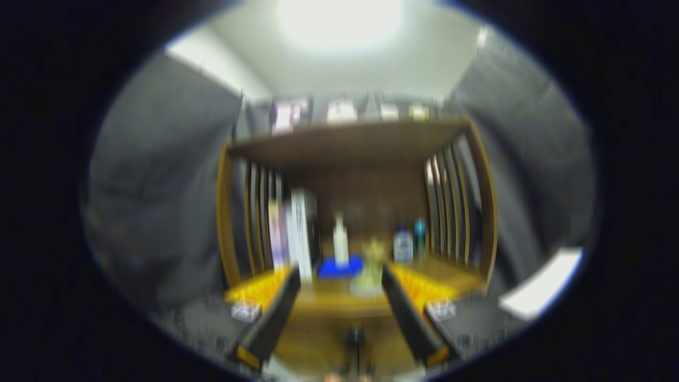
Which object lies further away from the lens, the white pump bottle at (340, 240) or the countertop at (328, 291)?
the white pump bottle
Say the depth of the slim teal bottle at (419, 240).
48.5cm
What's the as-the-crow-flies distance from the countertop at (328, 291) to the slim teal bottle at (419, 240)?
32.3cm
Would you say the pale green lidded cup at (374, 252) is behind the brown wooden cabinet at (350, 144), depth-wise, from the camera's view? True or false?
true
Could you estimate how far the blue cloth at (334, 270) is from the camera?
42.2cm
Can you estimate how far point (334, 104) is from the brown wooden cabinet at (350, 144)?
109.7cm
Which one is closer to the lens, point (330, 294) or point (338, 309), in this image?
point (338, 309)
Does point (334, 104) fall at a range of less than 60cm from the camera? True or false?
false
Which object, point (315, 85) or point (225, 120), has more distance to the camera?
point (315, 85)
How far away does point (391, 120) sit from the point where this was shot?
28.0cm
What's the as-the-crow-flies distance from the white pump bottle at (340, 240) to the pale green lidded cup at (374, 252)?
10.9cm
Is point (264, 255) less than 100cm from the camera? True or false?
true
